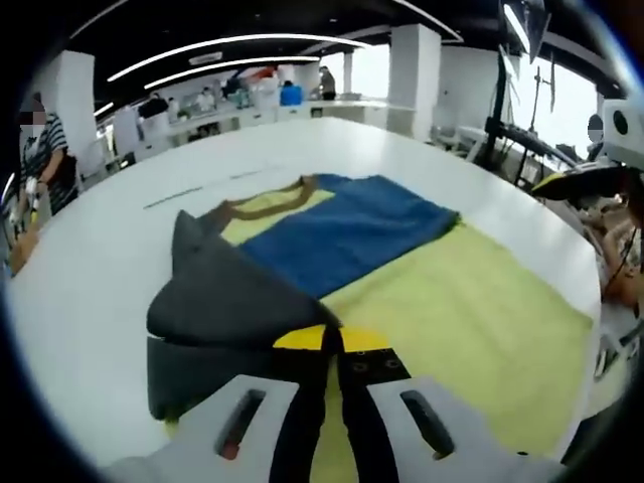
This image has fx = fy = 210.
Along the optical axis, what's the offset from the spot at pixel (396, 63) to the spot at pixel (338, 69)?
[A] 70 centimeters
[B] 294 centimeters
[C] 600 centimeters
[D] 144 centimeters
-> D
So how far away from us is the spot at pixel (451, 136) in this picture?
[A] 105 centimeters
[B] 162 centimeters
[C] 249 centimeters
-> C
Which of the spot at pixel (300, 71) and the spot at pixel (265, 171) is the camera farther from?
[A] the spot at pixel (300, 71)
[B] the spot at pixel (265, 171)
-> A
How far back from the lens is the spot at pixel (497, 217)?
[A] 13 centimeters
[B] 25 centimeters
[C] 7 centimeters
-> B
Report the point-to-point distance between the spot at pixel (265, 171) and the spot at pixel (497, 217).
[A] 39 centimeters
[B] 18 centimeters
-> A
